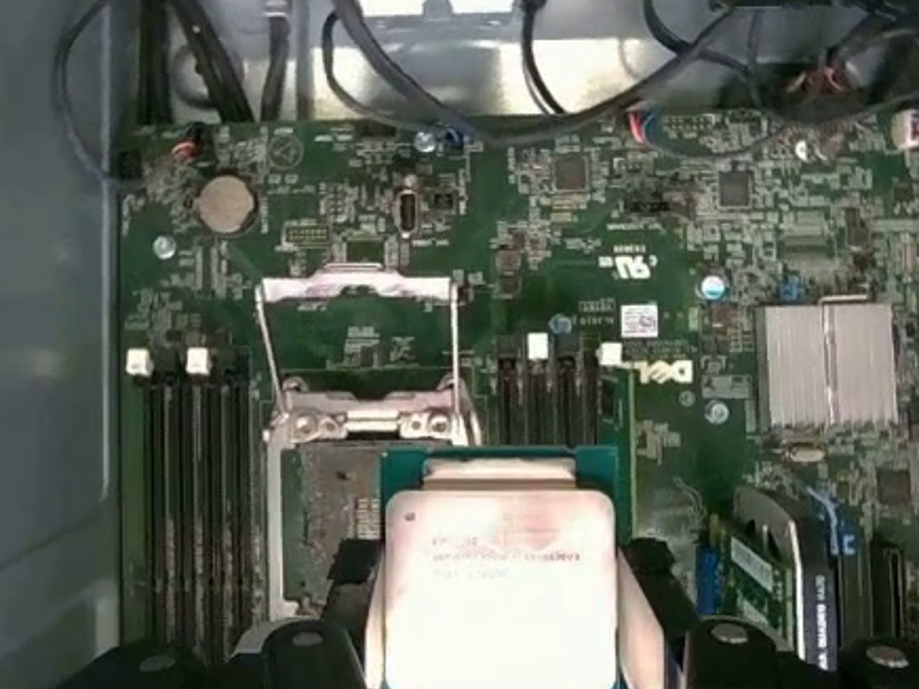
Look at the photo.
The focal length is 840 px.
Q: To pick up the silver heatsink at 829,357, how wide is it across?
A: ~4.5 cm.
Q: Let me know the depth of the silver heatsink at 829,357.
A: ~28.6 cm.
